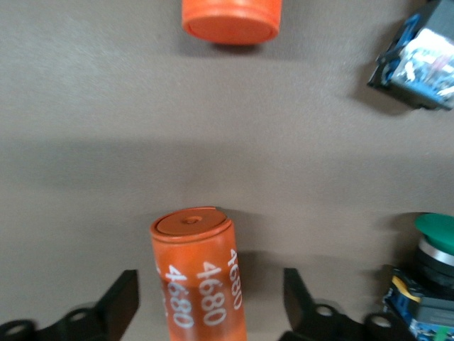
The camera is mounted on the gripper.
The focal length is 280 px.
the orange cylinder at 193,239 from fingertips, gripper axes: 0.7 centimeters to the left, 3.3 centimeters up, 3.0 centimeters back
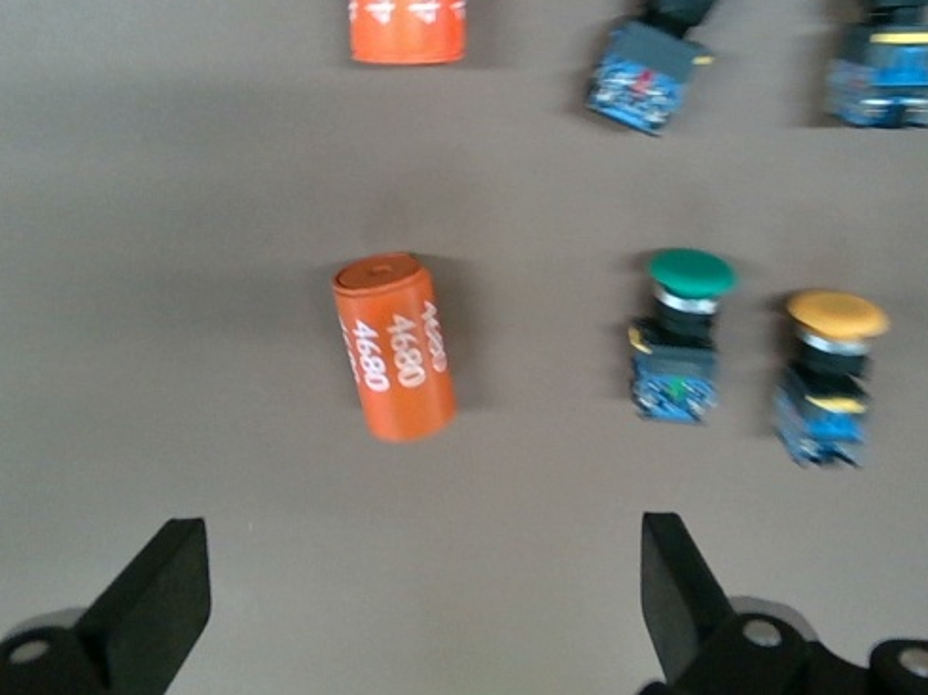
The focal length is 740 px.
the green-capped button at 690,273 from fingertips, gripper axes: 10.7 centimeters to the right, 3.9 centimeters up, 17.0 centimeters forward
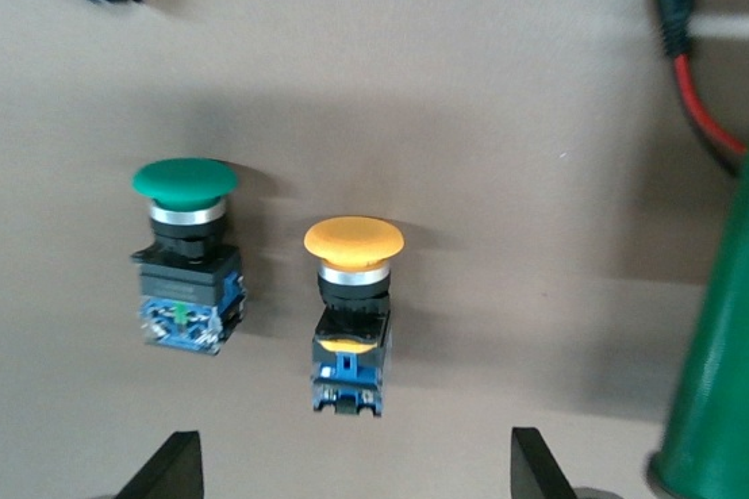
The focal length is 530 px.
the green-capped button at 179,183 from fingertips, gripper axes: 7.1 centimeters to the left, 8.1 centimeters up, 4.3 centimeters forward
